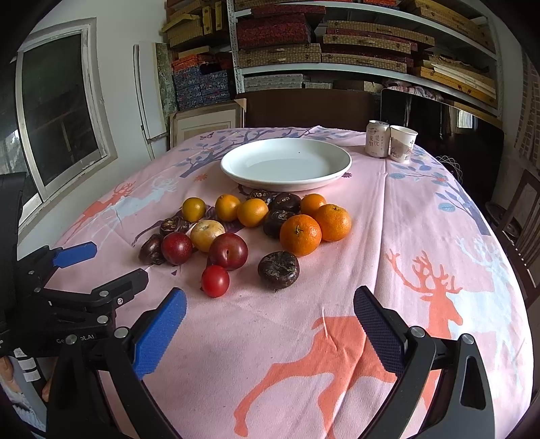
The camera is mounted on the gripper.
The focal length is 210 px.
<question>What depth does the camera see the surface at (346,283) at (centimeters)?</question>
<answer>Approximately 19.3 centimeters</answer>
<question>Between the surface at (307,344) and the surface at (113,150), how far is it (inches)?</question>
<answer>Approximately 61.2 inches</answer>
